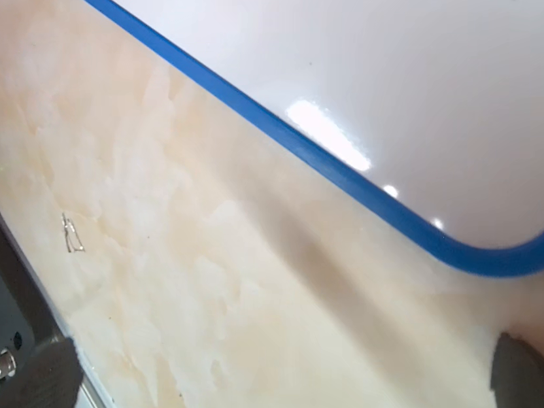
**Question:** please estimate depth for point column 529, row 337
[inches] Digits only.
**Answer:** 3.9

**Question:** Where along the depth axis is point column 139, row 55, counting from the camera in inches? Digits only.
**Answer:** 5.6

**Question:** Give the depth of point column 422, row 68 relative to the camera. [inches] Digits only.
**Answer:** 3.7

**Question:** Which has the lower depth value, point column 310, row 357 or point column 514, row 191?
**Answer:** point column 514, row 191

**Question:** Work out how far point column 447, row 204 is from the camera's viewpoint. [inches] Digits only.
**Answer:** 4.0

